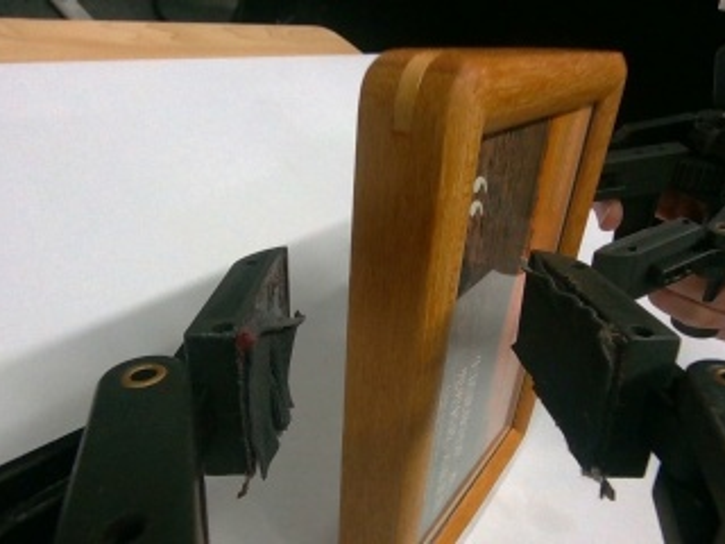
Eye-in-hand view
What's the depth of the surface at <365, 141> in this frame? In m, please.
0.092 metres

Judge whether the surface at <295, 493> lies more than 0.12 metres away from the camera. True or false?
true

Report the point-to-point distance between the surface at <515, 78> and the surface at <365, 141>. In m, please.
0.032 metres

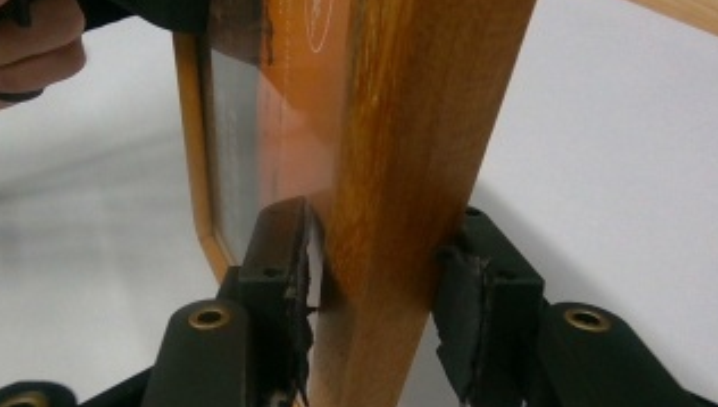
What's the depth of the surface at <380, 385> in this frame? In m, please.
0.101 metres

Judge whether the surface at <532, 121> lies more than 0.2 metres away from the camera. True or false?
true

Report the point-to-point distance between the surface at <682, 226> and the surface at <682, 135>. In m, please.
0.068 metres

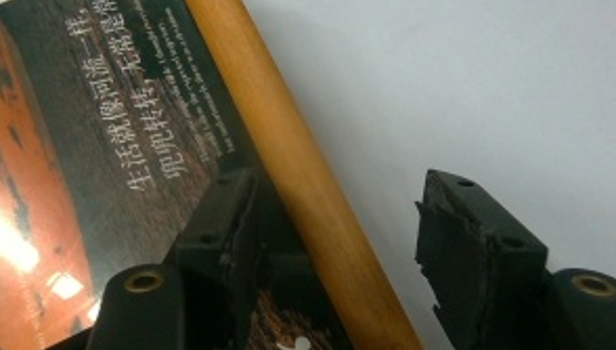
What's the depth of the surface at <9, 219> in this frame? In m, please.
0.113 metres

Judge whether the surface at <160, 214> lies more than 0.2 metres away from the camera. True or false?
false

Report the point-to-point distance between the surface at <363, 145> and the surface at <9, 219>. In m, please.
0.107 metres

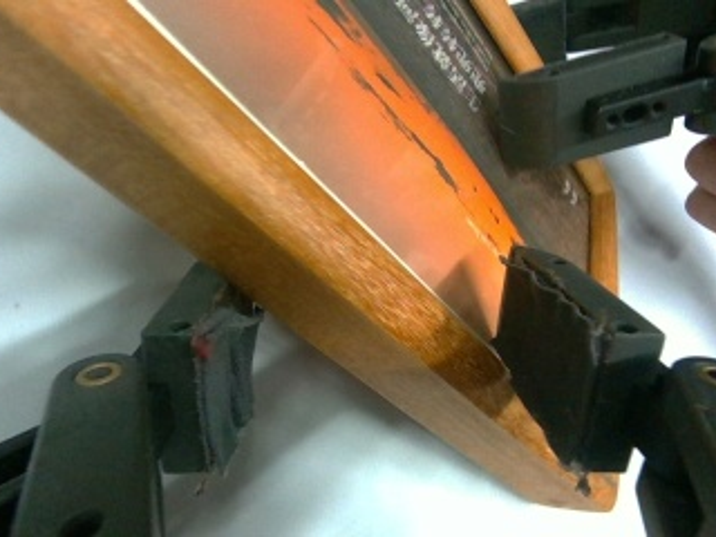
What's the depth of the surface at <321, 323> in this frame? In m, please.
0.081 metres

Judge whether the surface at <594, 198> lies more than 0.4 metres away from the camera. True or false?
false

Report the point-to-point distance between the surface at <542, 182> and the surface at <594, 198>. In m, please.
0.051 metres

